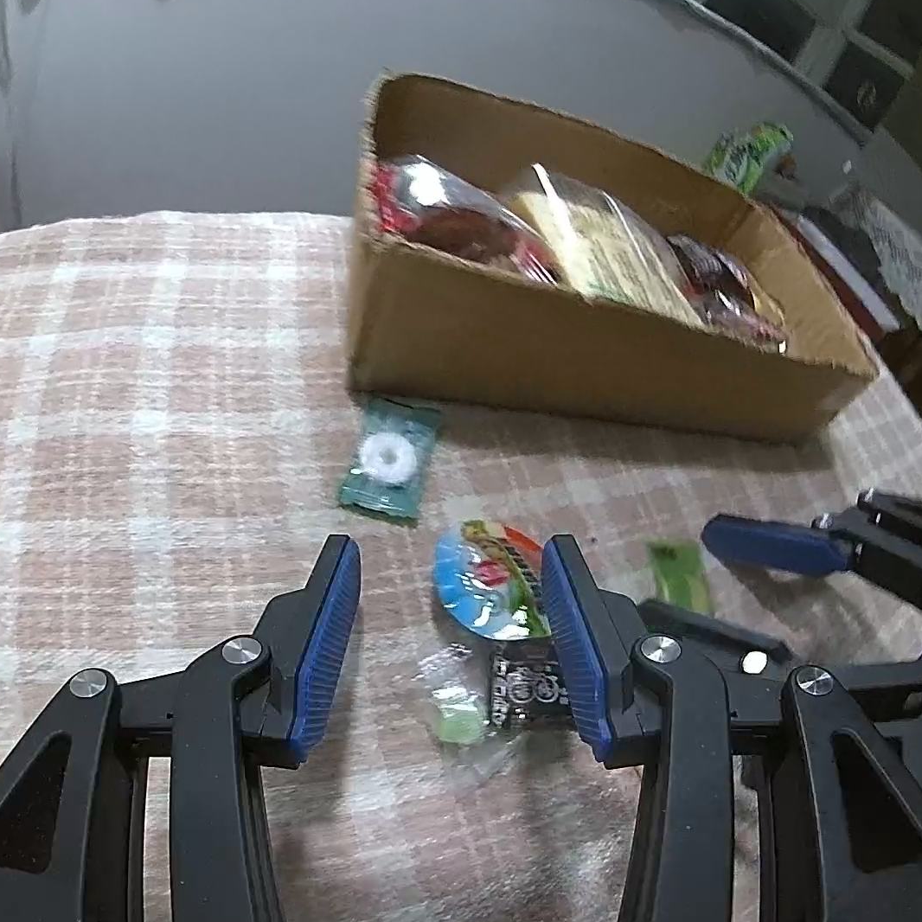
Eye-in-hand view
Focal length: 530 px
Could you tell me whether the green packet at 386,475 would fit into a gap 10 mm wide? No.
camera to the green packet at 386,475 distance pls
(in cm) Maybe 16.5 cm.
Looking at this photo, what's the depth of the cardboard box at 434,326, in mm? It's 159 mm away.
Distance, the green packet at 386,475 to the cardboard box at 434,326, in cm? Approximately 4.8 cm.
